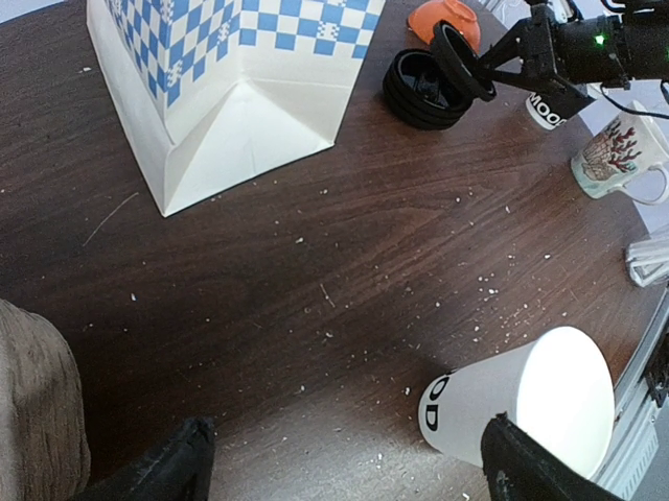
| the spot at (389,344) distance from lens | 243 mm |
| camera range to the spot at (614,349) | 331 mm |
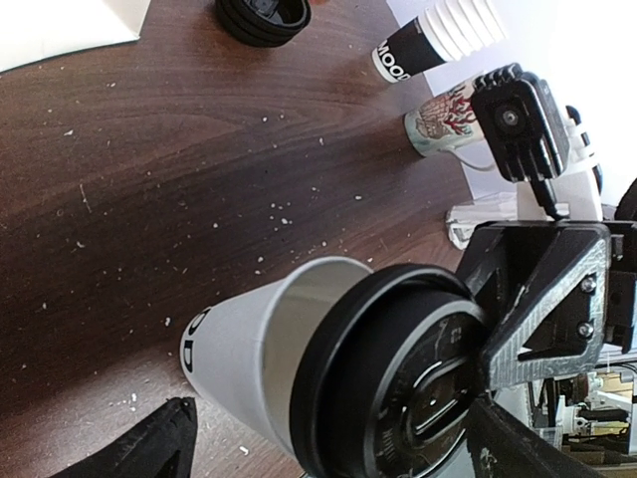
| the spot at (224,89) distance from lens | 243 mm |
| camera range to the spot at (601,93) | 427 mm |
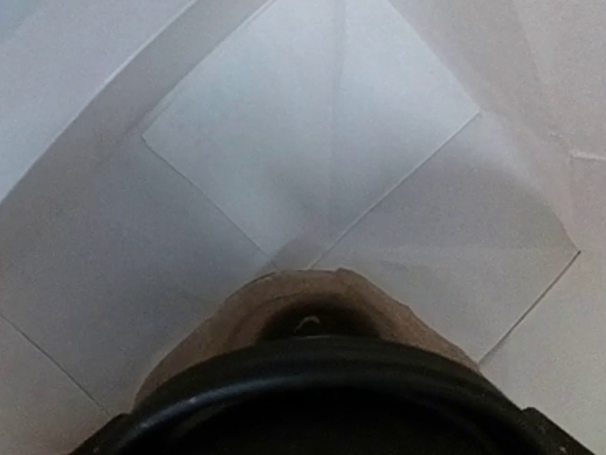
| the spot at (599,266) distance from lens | 163 mm |
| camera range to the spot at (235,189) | 165 mm |
